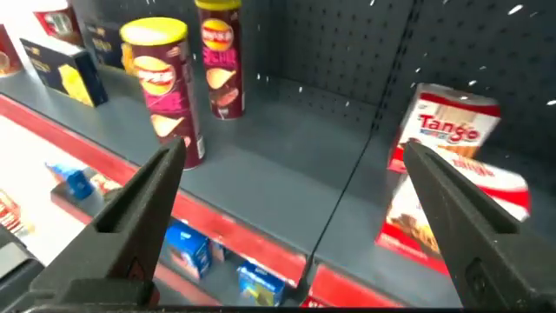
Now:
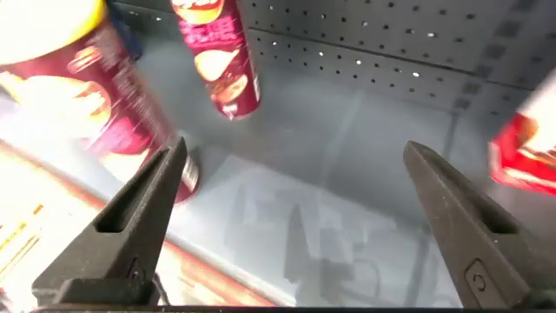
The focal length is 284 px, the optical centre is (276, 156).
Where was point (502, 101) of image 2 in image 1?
[396, 125]
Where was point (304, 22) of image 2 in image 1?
[279, 64]
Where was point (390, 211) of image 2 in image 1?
[321, 182]
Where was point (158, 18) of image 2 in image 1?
hidden
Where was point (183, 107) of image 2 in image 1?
hidden
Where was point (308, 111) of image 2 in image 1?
[276, 122]
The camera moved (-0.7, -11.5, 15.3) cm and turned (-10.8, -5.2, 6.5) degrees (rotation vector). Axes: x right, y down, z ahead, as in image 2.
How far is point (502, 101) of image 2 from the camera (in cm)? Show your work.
Match in image 1: (396, 125)
Lens distortion: small
With the camera's turn undone = (396, 125) rotated by (10.8, 5.2, -6.5) degrees = (426, 50)
Parallax in x = 426 − 502 = -76 px
Pixels from centre = 426 − 276 = 150 px
Depth = (focal length × move right − pixels from centre × move ahead) ÷ parallax = (284 × (-0.7) − 150 × 15.3) ÷ (-76) = (-198.8 − 2295) ÷ (-76) = -2493.8 ÷ (-76) = 32.8 cm
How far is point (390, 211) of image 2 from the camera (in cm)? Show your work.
Match in image 1: (321, 182)
Lens distortion: small
With the camera's turn undone = (321, 182) rotated by (10.8, 5.2, -6.5) degrees = (348, 121)
Parallax in y = 121 − 211 = -90 px
Pixels from centre = 121 − 156 = -35 px
Depth = (focal length × move down − pixels from centre × move ahead) ÷ parallax = (284 × (-11.5) − (-35) × 15.3) ÷ (-90) = (-3266 − (-535.5)) ÷ (-90) = -2730.5 ÷ (-90) = 30.3 cm
